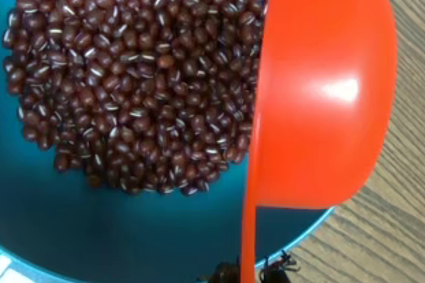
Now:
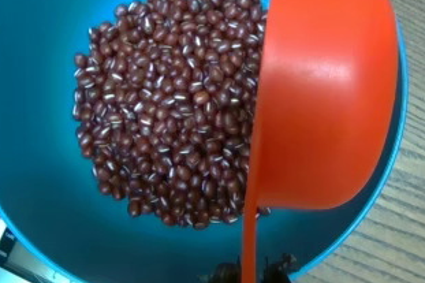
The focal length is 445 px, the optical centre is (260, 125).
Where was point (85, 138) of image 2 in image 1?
[15, 73]
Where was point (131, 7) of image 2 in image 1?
out of view
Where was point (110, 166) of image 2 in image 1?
[41, 110]
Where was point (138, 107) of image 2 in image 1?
[90, 53]
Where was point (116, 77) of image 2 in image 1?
[68, 10]
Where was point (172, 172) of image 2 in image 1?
[114, 132]
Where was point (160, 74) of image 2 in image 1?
[123, 22]
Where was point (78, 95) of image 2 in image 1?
[14, 18]
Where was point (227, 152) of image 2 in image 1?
[179, 122]
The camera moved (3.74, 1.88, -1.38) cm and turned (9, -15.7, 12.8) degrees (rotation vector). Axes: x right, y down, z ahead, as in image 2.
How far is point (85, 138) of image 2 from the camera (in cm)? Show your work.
In image 1: (15, 73)
Lens distortion: small
With the camera's turn undone = (15, 73) rotated by (-9, 15.7, -12.8) degrees = (158, 182)
Parallax in x = 158 - 85 = 73 px
Pixels from centre = 158 - 260 = -102 px
Depth = (focal length * move right - pixels from centre * move ahead) / parallax = (445 * 3.74 - (-102) * (-1.38)) / 73 = (1664.3 - 140.76) / 73 = 1523.54 / 73 = 20.9 cm
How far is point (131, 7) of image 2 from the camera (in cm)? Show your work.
In image 1: out of view, so can't triangulate
Estimated depth ~ 22.0 cm
